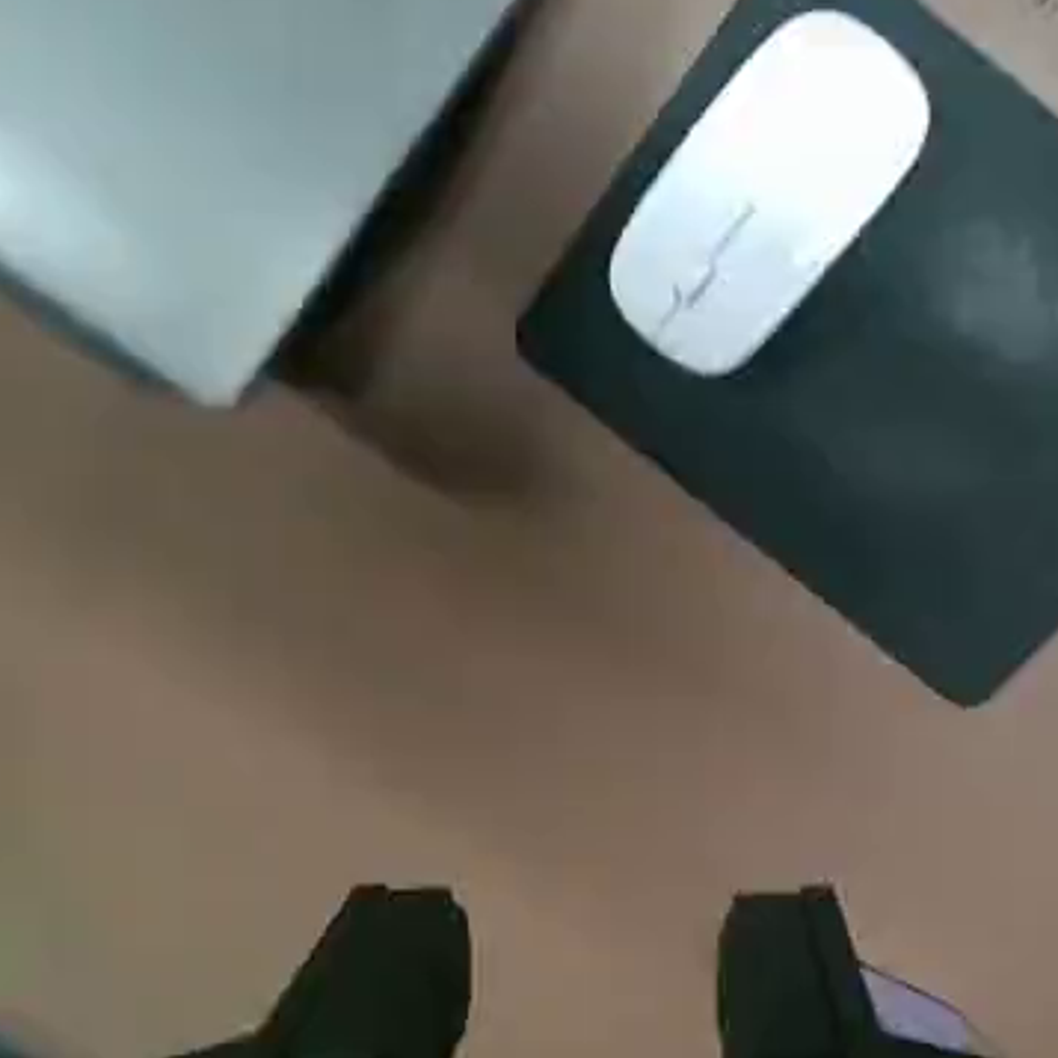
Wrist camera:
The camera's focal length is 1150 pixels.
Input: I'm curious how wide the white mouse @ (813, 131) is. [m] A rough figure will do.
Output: Looks like 0.06 meters.
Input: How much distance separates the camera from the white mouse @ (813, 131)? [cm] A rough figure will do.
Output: 33 centimeters, roughly.
